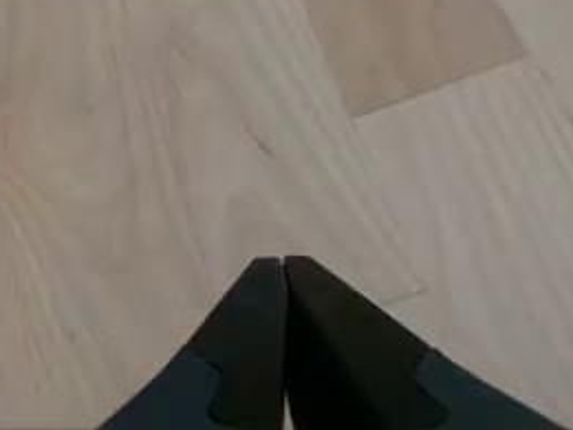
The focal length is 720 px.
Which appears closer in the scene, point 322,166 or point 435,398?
point 435,398

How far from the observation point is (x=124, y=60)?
18.9 centimetres

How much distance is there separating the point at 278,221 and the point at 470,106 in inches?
2.16

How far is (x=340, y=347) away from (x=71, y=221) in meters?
0.115

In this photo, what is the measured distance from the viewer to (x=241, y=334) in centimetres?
7.8

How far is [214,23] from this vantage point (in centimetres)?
19.1

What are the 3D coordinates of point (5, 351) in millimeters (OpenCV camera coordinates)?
(-66, 32, 164)

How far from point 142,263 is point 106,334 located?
0.060 ft

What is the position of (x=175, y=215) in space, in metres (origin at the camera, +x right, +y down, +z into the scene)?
(-0.028, 0.000, 0.173)

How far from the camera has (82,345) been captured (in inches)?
6.45

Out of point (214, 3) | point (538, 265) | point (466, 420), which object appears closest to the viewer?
point (466, 420)

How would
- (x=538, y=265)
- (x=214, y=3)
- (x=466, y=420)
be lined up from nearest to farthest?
(x=466, y=420) → (x=538, y=265) → (x=214, y=3)

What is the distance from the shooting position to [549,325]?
16.0cm

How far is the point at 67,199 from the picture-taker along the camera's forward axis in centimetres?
17.6

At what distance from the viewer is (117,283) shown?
0.168 meters

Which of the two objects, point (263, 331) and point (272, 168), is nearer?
point (263, 331)

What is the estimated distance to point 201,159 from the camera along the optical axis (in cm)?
17.8

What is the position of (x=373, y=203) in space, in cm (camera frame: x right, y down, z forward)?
(2.0, -0.3, 17.1)

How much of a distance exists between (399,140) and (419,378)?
0.370 ft

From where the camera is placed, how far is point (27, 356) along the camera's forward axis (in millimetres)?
164

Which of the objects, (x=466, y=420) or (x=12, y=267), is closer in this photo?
(x=466, y=420)

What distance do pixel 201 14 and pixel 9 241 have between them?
80mm

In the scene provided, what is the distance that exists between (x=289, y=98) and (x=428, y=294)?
0.194 feet
